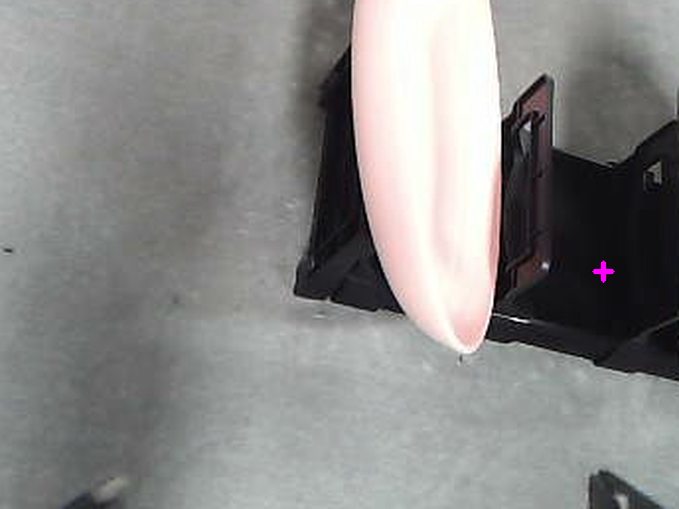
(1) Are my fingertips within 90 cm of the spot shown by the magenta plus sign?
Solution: Yes
